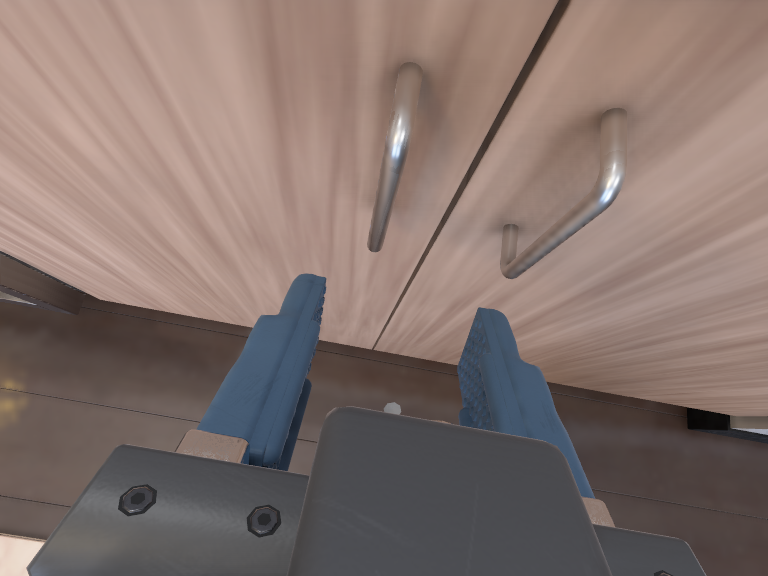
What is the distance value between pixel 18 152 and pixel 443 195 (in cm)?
27.4

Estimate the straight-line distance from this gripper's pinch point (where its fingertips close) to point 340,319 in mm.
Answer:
452

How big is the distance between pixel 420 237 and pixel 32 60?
222 mm

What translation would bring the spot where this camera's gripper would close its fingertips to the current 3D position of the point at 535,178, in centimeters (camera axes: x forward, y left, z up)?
(5.8, -7.1, 6.7)

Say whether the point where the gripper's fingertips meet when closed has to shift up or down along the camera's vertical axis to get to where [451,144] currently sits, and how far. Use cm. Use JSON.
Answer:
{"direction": "up", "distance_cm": 7.9}

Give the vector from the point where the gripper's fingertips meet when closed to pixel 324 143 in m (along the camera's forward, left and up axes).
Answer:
(0.059, 0.034, 0.085)

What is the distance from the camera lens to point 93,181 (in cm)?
30.6

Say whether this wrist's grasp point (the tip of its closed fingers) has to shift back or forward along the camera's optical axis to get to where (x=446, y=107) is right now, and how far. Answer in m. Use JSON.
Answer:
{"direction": "forward", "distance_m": 0.021}

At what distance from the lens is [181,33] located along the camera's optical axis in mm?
165

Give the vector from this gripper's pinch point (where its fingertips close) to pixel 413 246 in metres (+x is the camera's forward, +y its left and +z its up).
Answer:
(0.163, -0.018, 0.044)

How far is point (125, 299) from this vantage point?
738mm

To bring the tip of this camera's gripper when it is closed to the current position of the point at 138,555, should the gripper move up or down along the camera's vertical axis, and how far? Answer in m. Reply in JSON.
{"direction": "down", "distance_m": 0.021}

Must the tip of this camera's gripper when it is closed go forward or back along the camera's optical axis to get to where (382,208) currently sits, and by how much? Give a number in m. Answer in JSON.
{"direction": "forward", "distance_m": 0.036}

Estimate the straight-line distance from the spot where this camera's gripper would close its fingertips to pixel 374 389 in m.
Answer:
0.783

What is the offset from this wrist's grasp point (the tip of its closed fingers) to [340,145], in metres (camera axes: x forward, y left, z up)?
(0.059, 0.026, 0.084)

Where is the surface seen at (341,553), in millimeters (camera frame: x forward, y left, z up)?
(39, 4, -24)

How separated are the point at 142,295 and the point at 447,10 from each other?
67.7cm

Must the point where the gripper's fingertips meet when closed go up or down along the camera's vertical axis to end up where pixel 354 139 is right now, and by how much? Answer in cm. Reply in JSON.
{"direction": "up", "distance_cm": 8.4}

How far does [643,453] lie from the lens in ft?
3.070

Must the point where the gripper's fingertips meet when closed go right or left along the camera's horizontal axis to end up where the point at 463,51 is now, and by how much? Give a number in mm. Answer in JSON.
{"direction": "right", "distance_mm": 24}
